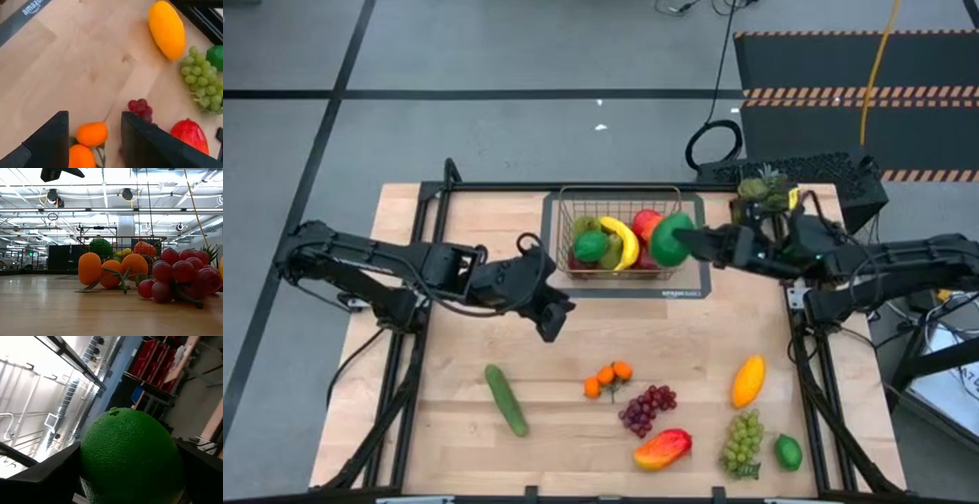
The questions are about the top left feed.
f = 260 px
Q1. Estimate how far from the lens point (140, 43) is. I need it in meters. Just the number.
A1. 0.510

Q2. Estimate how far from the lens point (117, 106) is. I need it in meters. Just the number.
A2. 0.432

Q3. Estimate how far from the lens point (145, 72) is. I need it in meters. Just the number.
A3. 0.492

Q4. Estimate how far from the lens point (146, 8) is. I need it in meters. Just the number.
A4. 0.554

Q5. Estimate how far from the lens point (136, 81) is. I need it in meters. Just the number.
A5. 0.472

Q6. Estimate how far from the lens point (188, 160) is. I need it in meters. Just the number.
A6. 0.069

